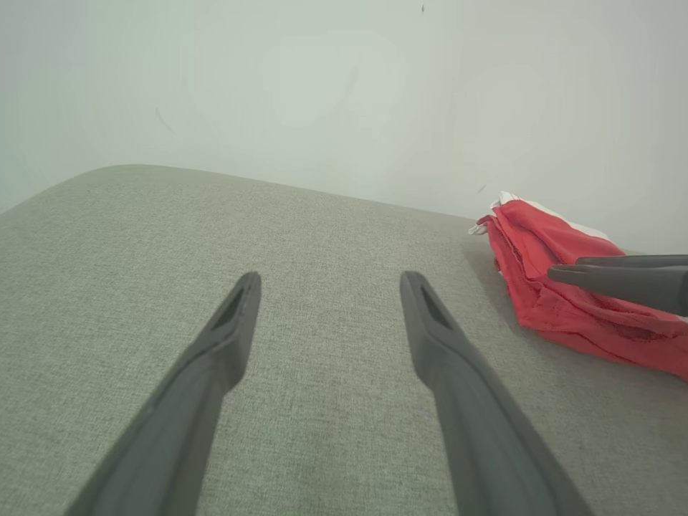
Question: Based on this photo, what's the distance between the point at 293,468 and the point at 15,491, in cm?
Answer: 12.7cm

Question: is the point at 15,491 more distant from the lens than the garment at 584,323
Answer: no

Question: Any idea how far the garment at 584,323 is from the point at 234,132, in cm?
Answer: 57.0cm

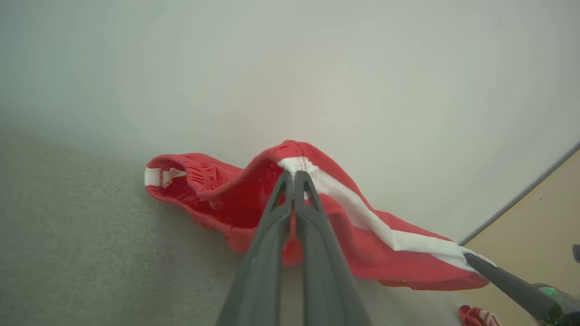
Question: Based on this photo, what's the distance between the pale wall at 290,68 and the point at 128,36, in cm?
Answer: 23.0cm

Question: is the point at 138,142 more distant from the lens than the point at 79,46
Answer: yes

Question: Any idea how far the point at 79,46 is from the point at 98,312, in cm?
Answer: 33.2cm

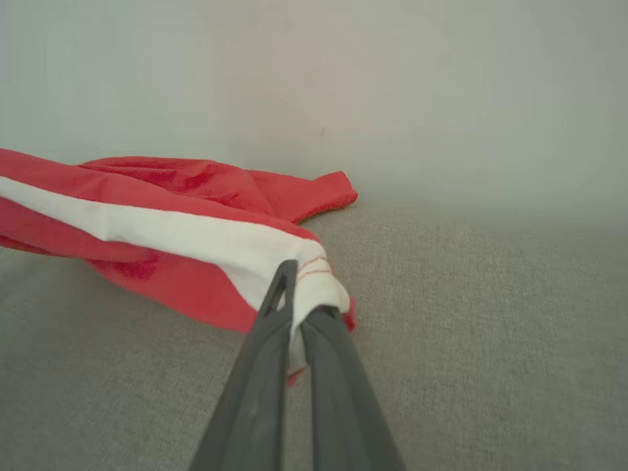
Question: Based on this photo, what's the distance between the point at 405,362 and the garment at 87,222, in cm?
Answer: 19.5cm

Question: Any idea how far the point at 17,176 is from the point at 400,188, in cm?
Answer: 38.6cm

